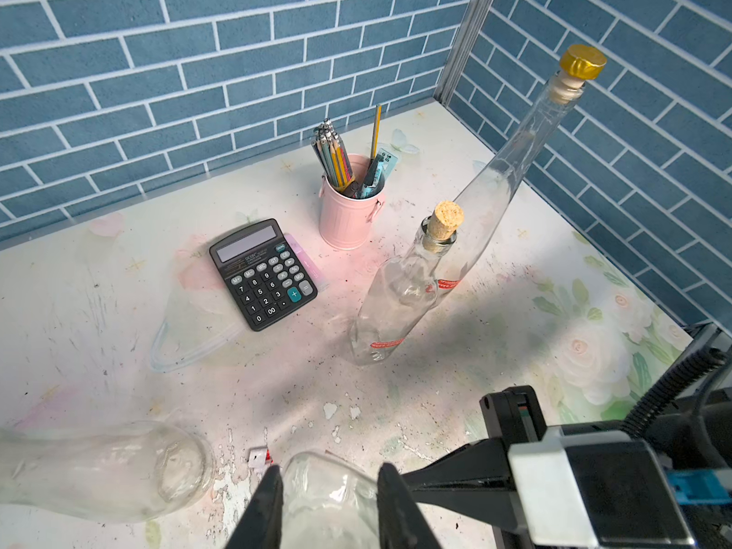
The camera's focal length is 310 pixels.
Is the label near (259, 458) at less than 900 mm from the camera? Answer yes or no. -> yes
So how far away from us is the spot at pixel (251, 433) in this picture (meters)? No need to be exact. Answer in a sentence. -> From the lens, the spot at pixel (251, 433) is about 0.38 m away.
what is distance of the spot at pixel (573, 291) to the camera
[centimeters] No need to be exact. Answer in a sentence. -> In this image, the depth of the spot at pixel (573, 291) is roughly 62 cm.
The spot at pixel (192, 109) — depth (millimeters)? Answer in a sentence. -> In camera coordinates, the spot at pixel (192, 109) has a depth of 487 mm.
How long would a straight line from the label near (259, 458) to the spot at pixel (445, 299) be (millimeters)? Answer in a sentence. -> The distance of the label near (259, 458) from the spot at pixel (445, 299) is about 368 mm.
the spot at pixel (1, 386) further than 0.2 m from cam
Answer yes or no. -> yes
